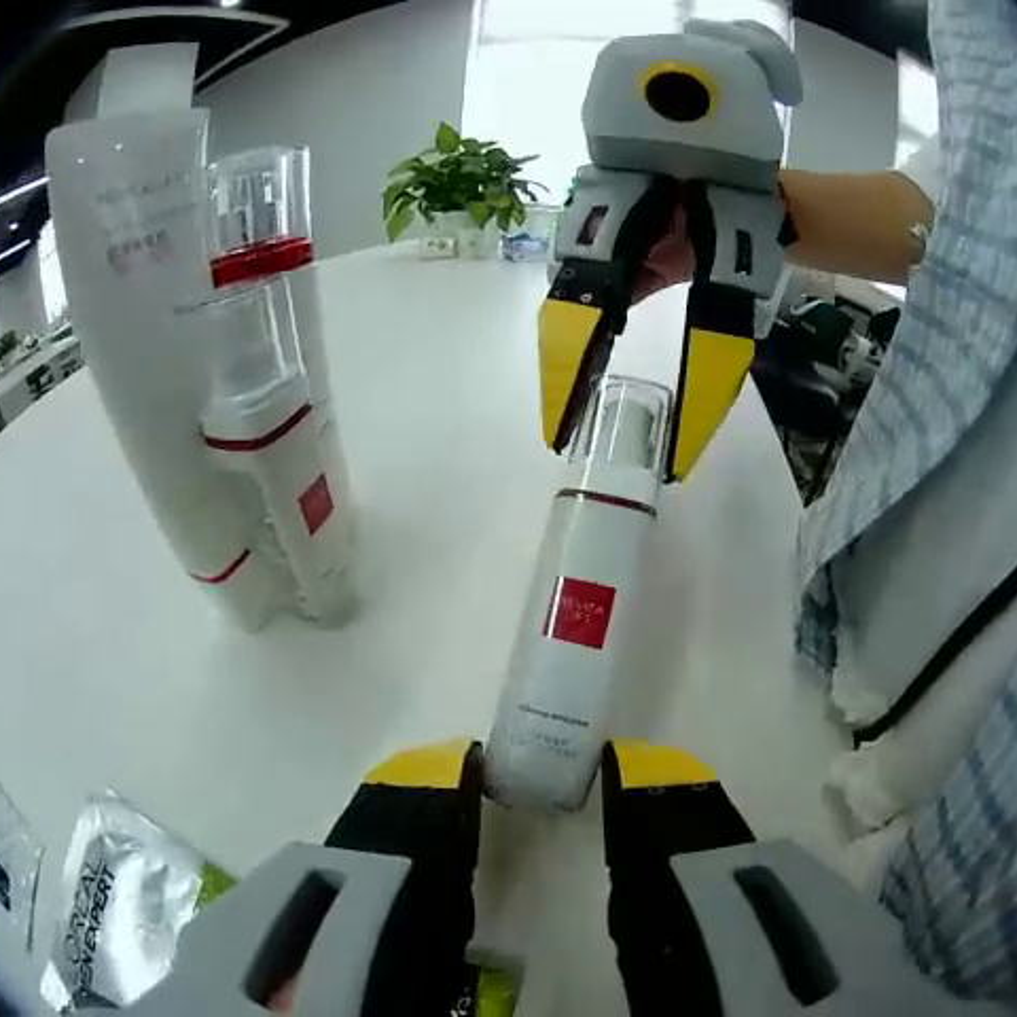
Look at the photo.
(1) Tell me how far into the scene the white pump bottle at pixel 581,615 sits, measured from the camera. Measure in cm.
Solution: 10.2 centimetres.
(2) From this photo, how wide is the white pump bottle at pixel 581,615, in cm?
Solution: 2.6 centimetres.
